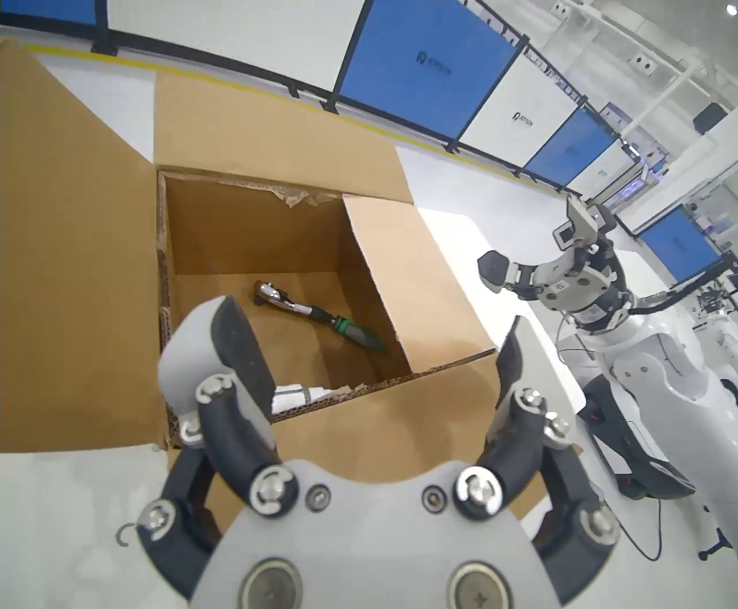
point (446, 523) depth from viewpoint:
5cm
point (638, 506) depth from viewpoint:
137cm
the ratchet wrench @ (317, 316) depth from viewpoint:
38cm
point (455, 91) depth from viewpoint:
246cm
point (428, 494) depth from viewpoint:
6cm
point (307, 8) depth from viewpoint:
165cm
